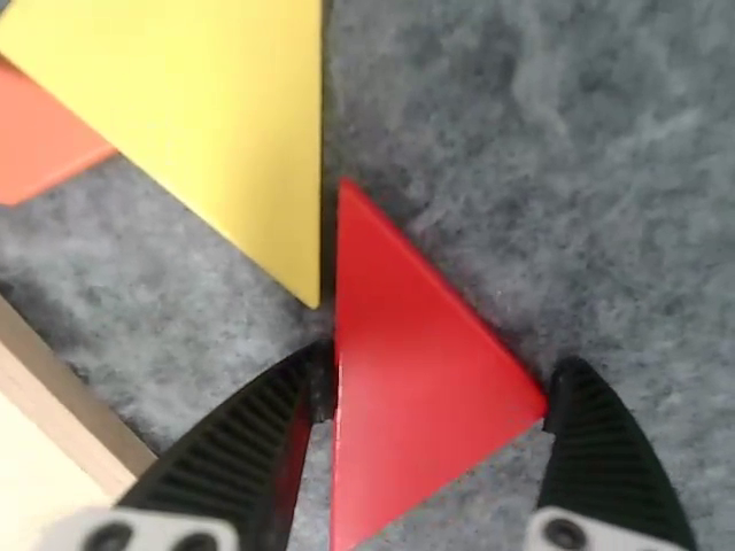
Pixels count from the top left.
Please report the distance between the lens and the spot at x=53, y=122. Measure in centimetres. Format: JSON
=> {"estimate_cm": 9.8}
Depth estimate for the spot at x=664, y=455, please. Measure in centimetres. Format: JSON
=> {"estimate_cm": 12.7}
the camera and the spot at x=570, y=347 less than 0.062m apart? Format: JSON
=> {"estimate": false}
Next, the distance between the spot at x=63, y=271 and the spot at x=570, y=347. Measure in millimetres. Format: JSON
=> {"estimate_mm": 116}
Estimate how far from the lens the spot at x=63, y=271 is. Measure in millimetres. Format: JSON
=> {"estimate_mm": 119}
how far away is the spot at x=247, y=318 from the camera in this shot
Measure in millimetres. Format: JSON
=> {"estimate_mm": 121}
